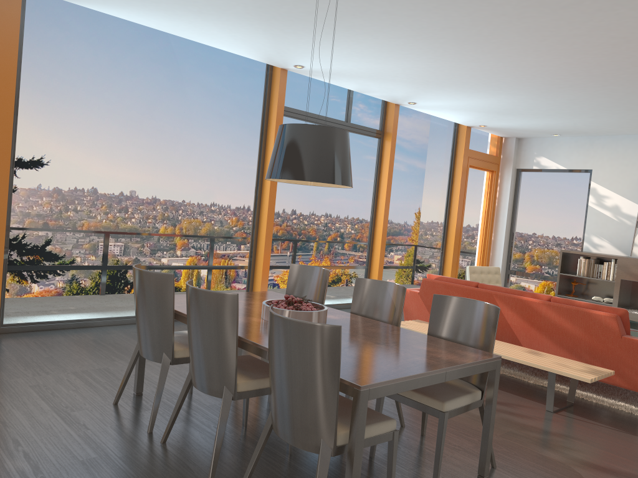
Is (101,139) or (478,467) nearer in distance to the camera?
(478,467)

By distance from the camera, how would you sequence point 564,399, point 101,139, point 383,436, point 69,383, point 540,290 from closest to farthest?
point 383,436 < point 69,383 < point 564,399 < point 101,139 < point 540,290

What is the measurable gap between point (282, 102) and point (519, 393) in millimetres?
4314

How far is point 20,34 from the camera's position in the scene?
199 inches

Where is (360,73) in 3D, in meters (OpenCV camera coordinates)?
(0.51, -1.97, 6.74)

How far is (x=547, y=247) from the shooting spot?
10.1 m

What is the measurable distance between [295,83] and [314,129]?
4.22 m

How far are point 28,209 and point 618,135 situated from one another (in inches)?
347

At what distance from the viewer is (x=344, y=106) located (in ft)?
26.0

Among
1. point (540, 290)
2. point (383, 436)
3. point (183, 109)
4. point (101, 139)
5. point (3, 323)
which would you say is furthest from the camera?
point (540, 290)

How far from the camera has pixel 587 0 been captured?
4027 millimetres

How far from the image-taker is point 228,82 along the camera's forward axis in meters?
6.60

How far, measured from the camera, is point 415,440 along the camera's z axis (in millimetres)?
3611

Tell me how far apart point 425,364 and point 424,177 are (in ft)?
22.5

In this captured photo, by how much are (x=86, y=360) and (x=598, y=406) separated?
434 centimetres

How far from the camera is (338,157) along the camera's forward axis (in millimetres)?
3355

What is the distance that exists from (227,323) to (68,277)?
11.1 feet

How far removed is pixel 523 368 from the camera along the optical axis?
220 inches

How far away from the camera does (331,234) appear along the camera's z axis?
26.3 feet

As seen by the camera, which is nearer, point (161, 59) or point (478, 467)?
point (478, 467)

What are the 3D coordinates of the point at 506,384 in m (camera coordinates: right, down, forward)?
(1.72, 1.39, 5.08)

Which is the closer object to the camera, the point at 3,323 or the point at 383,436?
the point at 383,436

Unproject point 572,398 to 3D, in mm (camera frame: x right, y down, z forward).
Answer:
(2158, 1394, 4695)
